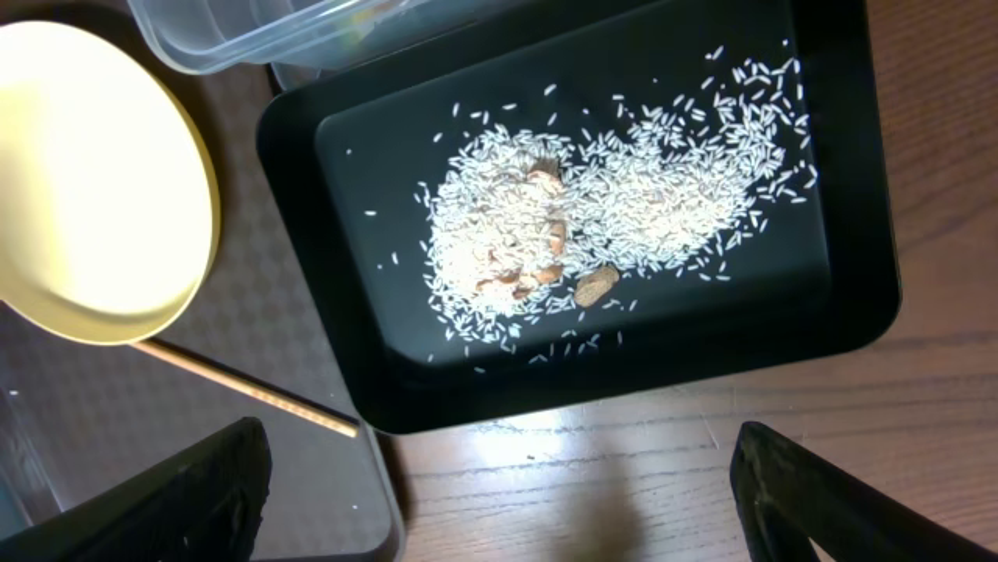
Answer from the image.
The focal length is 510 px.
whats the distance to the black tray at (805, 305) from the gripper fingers 23.6 centimetres from the fingertips.
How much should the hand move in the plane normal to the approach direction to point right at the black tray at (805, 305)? Go 16.2 centimetres right and 5.1 centimetres down.
